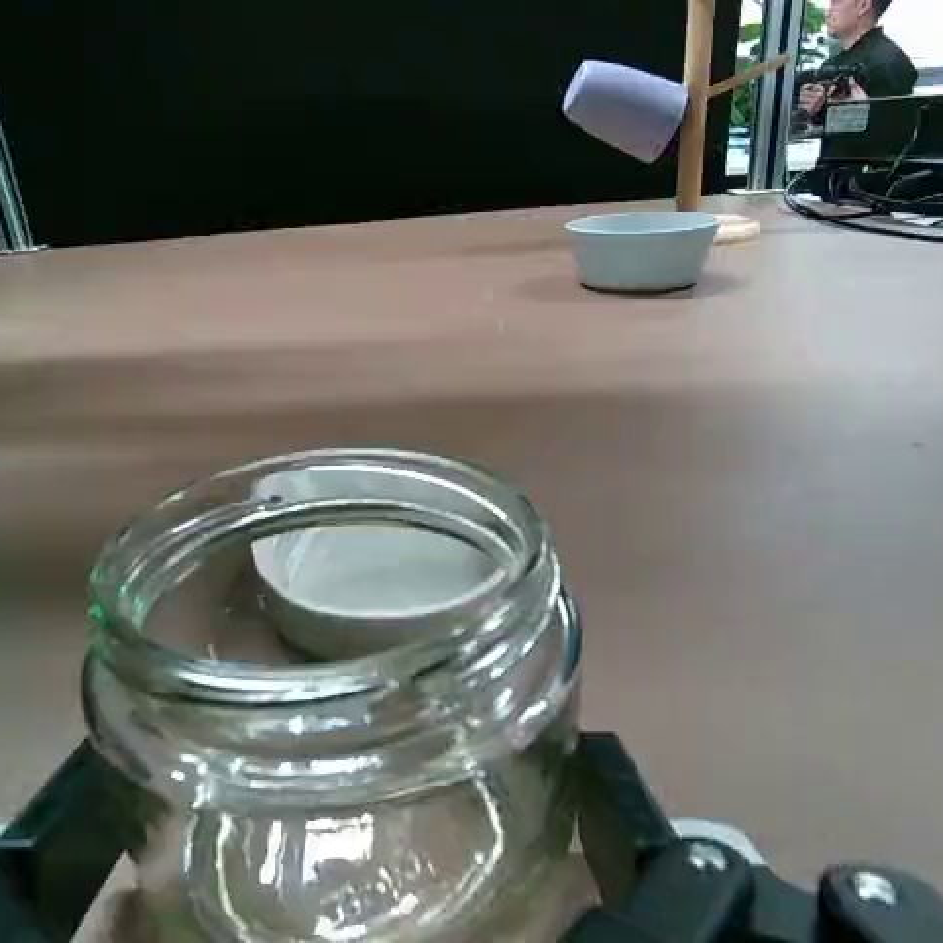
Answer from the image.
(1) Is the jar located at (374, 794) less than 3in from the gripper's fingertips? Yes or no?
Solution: Yes.
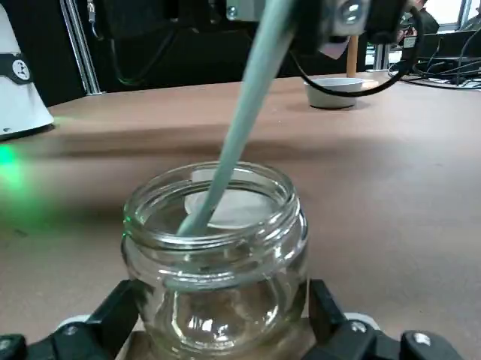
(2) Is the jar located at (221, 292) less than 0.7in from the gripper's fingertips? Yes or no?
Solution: No.
